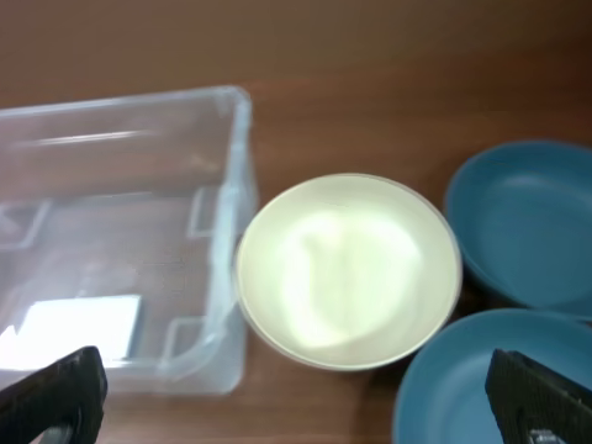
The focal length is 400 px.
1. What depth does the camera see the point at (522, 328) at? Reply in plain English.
Judging by eye, the point at (522, 328) is 0.319 meters from the camera.
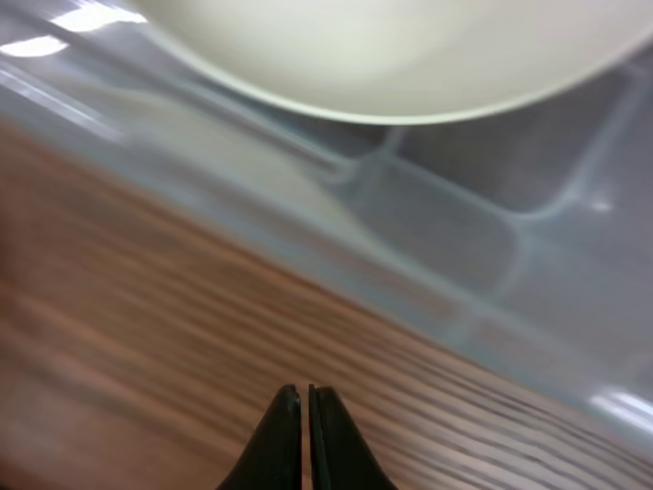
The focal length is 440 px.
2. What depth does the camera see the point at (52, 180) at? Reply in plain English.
Judging by eye, the point at (52, 180) is 0.211 meters from the camera.
